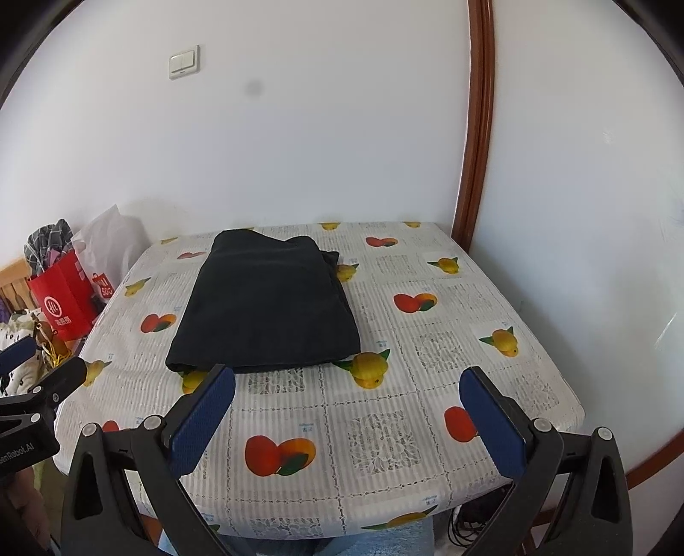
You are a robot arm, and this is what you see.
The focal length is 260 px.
Checking the table at [384, 461] against the spot at pixel [428, 374], the one with less depth is the table at [384, 461].
The distance from the table at [384, 461] to the spot at pixel [448, 208] is 72.6 centimeters.
For the spot at pixel [335, 267] versus the spot at pixel [448, 208], closer to the camera is the spot at pixel [335, 267].
The actual distance between the spot at pixel [335, 267] and the spot at pixel [482, 382] is close to 46.2 centimeters.
